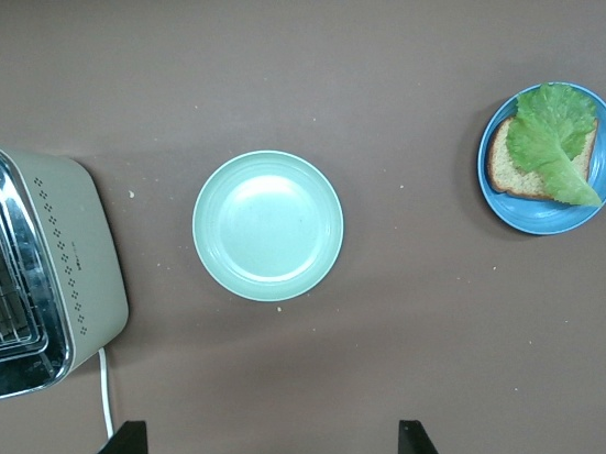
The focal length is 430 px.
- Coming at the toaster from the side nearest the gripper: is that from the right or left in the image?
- Right
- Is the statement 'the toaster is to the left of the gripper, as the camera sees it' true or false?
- True
